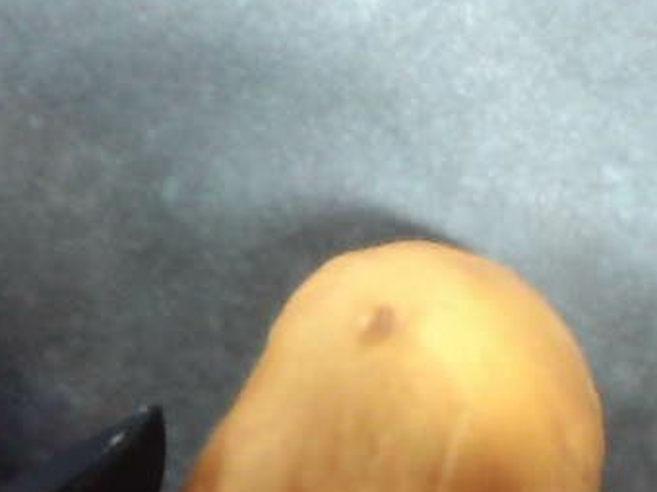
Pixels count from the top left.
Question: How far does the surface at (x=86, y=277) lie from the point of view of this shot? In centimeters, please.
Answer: Roughly 19.1 cm.

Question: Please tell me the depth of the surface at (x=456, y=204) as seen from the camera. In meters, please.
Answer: Maybe 0.173 m.

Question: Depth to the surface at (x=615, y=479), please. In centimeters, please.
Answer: About 15.7 cm from the camera.

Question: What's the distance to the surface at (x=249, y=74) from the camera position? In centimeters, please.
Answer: Depth: 19.0 cm.

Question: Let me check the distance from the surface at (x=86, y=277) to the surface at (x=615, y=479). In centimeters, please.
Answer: Best guess: 11.3 cm.

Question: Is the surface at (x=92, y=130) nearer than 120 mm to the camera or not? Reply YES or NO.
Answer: NO.

